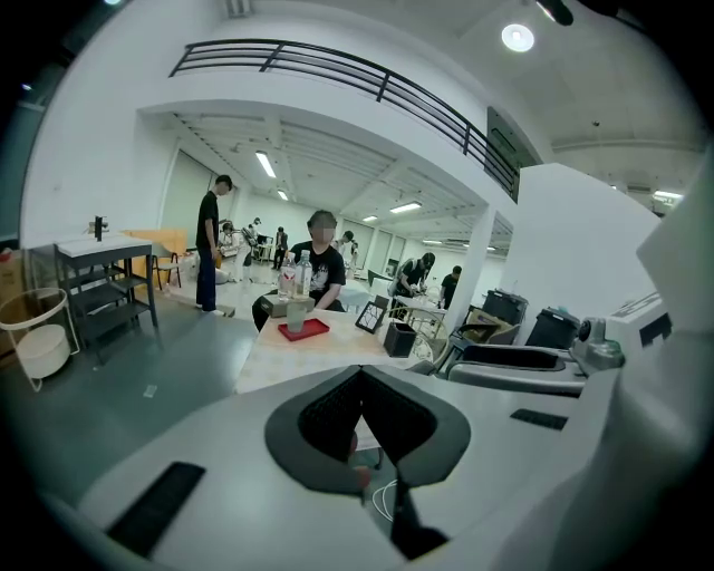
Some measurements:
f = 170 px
Find the difference in distance from the camera, the spot at 213,327 versus the table @ 273,358. In metres, please. Roughly is fine. Tell me briefly.

0.9 meters farther.

distance camera the spot at 491,272
In metres, please. Roughly is fine. Tell me briefly.

About 4.3 meters.

The table @ 273,358 is how far from the spot at 319,172 (metres)? Roughly is fine. Tell me briefly.

It comes to 4.1 meters.

